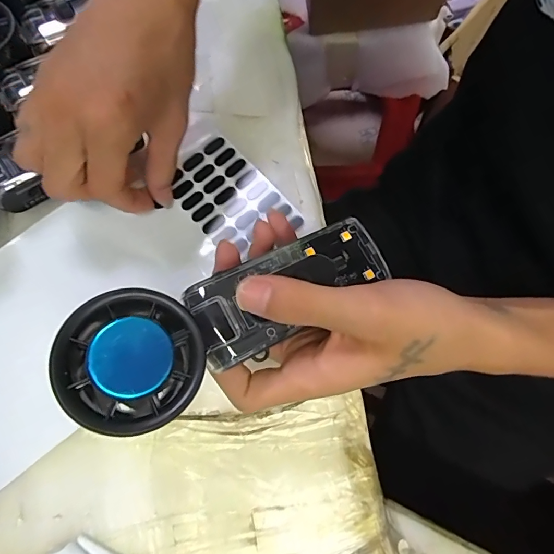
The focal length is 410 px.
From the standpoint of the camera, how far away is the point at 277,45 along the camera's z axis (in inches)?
13.87

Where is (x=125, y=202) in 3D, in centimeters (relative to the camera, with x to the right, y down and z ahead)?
(-9.5, -4.7, 25.7)

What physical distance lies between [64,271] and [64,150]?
0.085 metres

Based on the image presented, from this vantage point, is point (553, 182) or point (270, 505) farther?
point (553, 182)

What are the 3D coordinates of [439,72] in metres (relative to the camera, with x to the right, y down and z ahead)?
(0.262, -0.330, 0.662)

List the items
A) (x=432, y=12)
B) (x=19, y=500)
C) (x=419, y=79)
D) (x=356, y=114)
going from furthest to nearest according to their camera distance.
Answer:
(x=356, y=114)
(x=419, y=79)
(x=432, y=12)
(x=19, y=500)

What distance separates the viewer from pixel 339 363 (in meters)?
0.192

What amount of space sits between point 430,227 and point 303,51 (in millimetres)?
406

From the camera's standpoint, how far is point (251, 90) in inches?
12.89

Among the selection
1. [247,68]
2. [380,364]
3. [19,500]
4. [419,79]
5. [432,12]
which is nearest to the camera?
[380,364]

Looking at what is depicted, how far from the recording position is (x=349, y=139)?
116.7 centimetres

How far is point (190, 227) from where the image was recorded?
288mm

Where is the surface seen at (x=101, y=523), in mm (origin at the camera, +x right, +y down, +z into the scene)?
(-99, 138, 231)

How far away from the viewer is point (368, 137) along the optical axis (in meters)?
1.163

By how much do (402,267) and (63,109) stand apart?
11.90 inches

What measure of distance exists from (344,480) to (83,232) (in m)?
0.230

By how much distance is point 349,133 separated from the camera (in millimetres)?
1170

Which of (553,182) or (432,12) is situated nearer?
(553,182)

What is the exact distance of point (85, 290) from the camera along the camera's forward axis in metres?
0.269

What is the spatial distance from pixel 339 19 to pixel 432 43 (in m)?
0.157

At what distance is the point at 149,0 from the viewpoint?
21.2cm

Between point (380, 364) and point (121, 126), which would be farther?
point (121, 126)

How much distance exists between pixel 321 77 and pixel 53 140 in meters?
0.550
